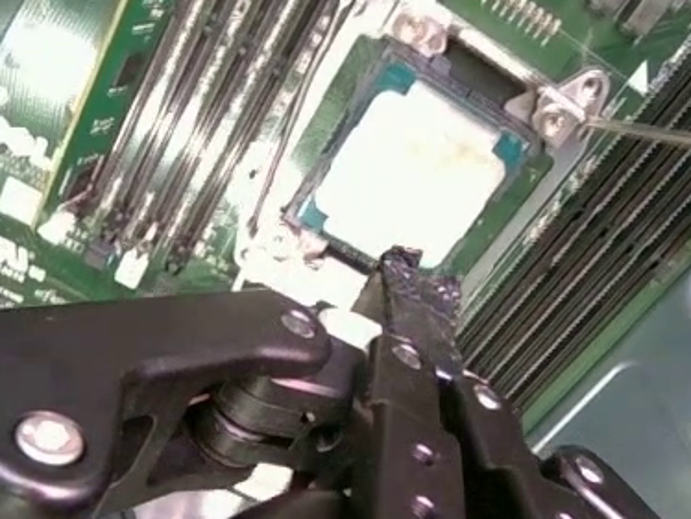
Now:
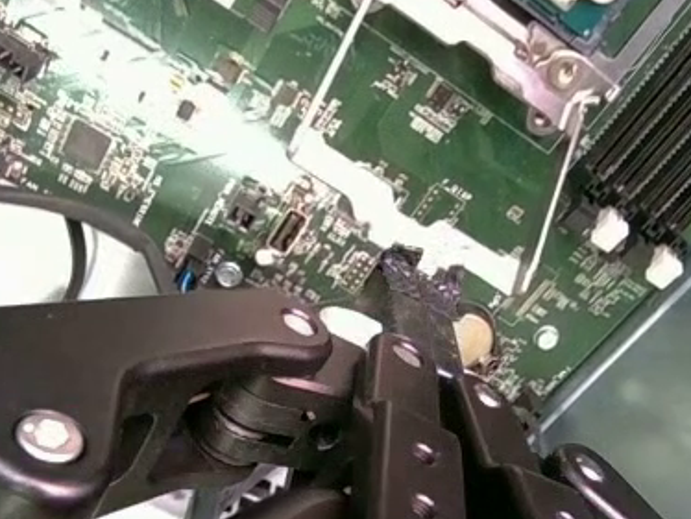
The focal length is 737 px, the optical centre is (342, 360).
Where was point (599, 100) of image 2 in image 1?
hidden
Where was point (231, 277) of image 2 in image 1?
hidden
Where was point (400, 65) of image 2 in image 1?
hidden
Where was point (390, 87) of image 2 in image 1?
hidden
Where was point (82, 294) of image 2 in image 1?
hidden
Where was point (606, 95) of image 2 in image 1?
hidden
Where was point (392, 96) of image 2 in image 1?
hidden
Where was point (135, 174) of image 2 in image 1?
hidden
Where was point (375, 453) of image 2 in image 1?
on the gripper
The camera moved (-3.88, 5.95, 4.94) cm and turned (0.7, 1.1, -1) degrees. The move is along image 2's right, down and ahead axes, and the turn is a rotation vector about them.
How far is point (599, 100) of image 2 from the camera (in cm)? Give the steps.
In image 1: hidden, so can't triangulate
Estimated depth ~ 18.9 cm
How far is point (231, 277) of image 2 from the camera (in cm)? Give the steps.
In image 1: hidden, so can't triangulate
Estimated depth ~ 22.2 cm
